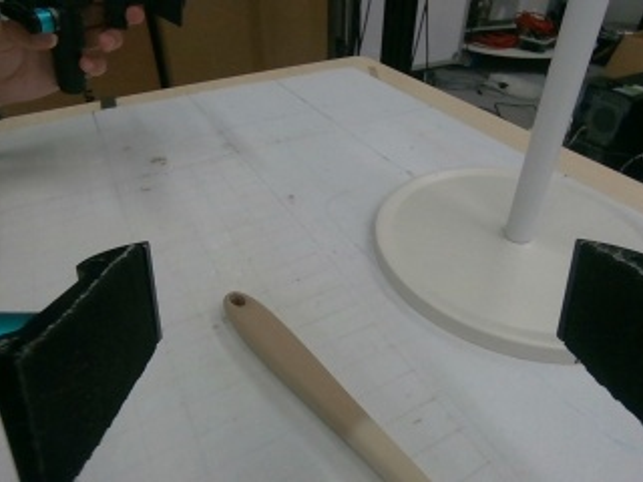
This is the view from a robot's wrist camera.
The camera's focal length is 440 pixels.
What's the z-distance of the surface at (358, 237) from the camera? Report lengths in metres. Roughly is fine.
roughly 0.34 m
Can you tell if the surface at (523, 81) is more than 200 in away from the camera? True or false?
false
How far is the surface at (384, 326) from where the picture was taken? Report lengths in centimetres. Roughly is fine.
roughly 27 cm
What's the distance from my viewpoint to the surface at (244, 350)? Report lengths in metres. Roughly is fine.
roughly 0.25 m
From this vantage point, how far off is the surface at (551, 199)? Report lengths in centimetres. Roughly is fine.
roughly 36 cm
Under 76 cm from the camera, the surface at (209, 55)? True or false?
false
